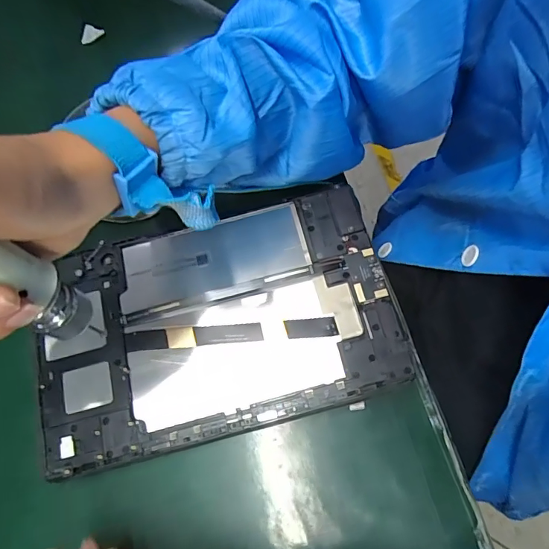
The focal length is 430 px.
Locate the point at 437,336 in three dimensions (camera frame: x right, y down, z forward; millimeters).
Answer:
(162, 61, 413)

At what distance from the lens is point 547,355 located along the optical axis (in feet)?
0.991

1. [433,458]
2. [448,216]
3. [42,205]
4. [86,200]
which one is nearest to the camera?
[42,205]

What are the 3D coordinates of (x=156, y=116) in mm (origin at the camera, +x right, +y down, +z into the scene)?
(-57, -77, 213)

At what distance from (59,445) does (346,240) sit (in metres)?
0.232

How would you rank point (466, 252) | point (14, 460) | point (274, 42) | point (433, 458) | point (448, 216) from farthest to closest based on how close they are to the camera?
point (448, 216)
point (466, 252)
point (14, 460)
point (433, 458)
point (274, 42)

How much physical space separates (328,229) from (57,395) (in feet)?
0.703

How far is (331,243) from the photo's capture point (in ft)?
0.993

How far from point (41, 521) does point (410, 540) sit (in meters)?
0.243

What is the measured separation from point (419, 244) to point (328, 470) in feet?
0.845

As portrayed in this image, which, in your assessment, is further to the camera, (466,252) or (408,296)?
(408,296)

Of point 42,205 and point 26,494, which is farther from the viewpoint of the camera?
point 26,494

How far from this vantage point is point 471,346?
37.8 centimetres

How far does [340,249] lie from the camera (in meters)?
0.301

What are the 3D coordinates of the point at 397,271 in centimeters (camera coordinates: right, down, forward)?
(13.6, -0.3, 46.3)

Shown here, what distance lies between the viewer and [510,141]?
1.044 ft

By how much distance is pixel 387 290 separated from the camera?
288 mm

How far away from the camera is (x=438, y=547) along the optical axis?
0.257 m

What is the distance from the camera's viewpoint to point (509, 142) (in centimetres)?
32.0

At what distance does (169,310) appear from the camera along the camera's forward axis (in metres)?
0.298

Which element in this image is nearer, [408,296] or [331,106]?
[331,106]

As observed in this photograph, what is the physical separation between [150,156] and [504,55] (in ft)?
0.754

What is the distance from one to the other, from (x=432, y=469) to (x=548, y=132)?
0.223m
